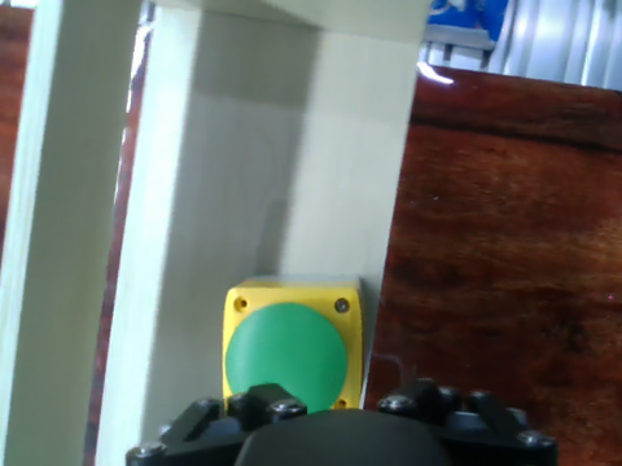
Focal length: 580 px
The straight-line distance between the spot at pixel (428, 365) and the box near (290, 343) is 14.7 in.
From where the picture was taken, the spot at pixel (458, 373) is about 24.2 in away.
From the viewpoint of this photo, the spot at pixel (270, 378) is 11.1 in away.
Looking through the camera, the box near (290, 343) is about 11.1 in away.
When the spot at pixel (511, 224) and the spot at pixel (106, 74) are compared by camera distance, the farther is the spot at pixel (511, 224).
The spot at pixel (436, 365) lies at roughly 24.3 in from the camera.
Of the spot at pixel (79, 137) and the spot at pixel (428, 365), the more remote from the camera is the spot at pixel (428, 365).
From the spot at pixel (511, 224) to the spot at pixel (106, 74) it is 17.2 in.
